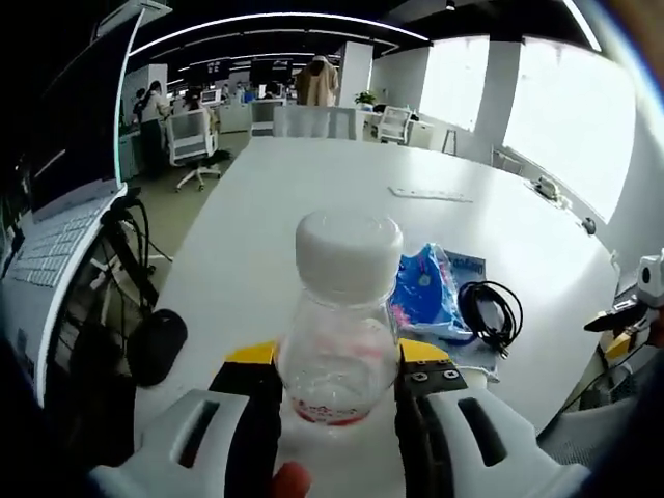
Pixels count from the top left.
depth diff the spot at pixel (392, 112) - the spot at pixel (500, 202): 2.18 m
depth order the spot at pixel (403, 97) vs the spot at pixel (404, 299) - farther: the spot at pixel (403, 97)
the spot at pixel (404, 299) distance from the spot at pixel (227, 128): 5.12 m
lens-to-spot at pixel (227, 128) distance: 3.83 m
